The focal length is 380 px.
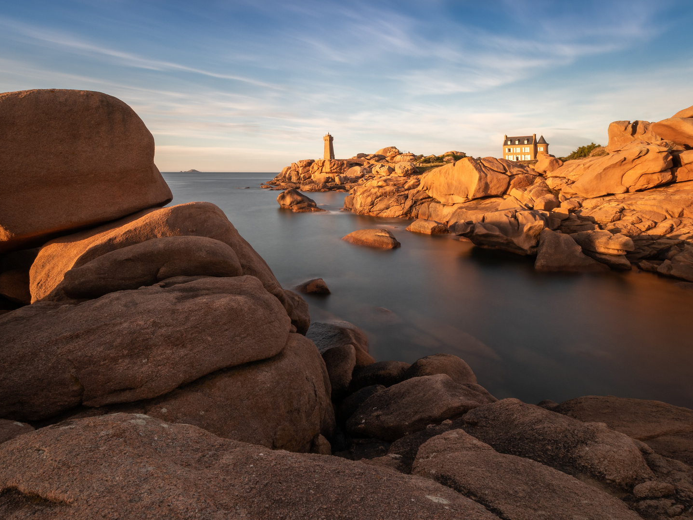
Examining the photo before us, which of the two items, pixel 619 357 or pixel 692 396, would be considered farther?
pixel 619 357

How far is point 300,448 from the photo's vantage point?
20.0 feet

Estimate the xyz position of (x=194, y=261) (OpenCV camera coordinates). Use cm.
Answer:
(-300, 2, 732)

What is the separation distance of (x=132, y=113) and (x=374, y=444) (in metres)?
9.02

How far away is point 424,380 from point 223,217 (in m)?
6.05

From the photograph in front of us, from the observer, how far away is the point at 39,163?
781cm

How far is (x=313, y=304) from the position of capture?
61.8 feet

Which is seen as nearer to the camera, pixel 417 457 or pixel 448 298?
pixel 417 457

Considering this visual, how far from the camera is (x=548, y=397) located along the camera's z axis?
12.0 meters

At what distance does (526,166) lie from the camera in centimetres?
3898

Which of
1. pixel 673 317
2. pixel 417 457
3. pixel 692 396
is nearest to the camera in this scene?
pixel 417 457

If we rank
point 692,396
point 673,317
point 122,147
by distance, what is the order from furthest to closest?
point 673,317
point 692,396
point 122,147

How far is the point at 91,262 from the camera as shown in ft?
22.5

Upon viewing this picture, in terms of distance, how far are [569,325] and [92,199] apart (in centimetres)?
1805

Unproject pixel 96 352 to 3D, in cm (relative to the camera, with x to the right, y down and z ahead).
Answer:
(-322, 119, 474)

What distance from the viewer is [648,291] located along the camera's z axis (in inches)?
777

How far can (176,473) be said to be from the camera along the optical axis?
9.24ft

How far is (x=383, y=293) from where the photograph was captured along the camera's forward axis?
20.7 meters

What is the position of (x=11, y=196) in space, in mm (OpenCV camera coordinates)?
(-7125, -1356, 7769)

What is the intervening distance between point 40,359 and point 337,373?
20.9 feet

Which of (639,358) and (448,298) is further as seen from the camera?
(448,298)

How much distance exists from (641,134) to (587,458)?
124ft

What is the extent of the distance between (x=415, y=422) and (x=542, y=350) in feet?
34.5
